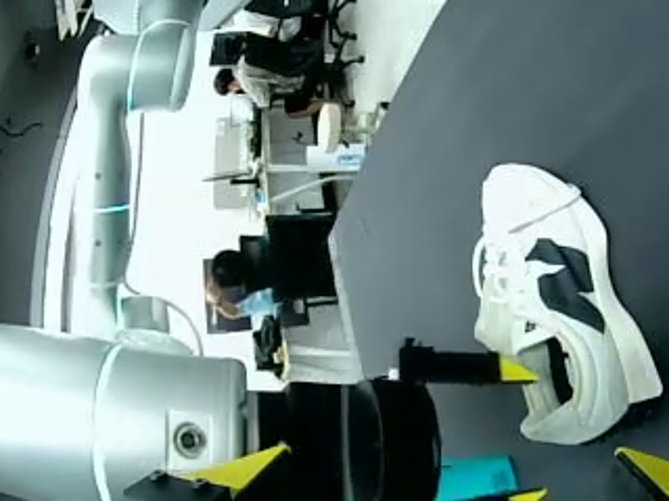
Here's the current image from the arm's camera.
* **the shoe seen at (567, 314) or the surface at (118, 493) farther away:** The shoe seen at (567, 314)
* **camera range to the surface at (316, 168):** 321.5cm
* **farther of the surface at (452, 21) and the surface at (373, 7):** The surface at (373, 7)
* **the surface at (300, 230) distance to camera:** 224.9cm
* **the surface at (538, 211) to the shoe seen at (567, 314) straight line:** 10.4cm
